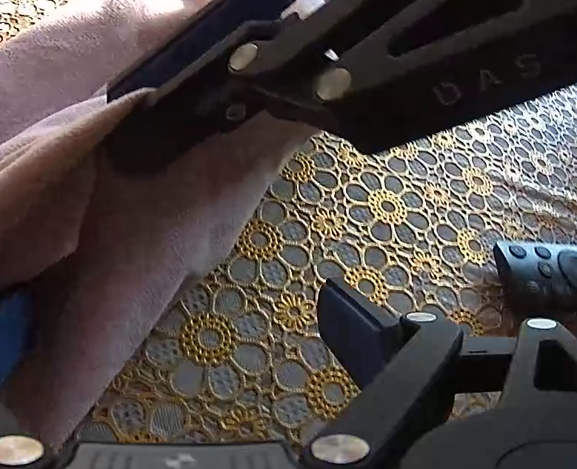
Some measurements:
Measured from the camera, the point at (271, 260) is 21.1 cm away.
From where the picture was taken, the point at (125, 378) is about 16.3 cm away.
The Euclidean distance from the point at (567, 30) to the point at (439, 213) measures 18.7 cm.
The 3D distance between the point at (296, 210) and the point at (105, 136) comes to 11.4 cm.
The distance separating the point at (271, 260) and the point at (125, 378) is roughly 7.3 cm.
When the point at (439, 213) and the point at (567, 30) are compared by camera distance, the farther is the point at (439, 213).
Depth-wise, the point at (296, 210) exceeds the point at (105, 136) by 10.3 cm.
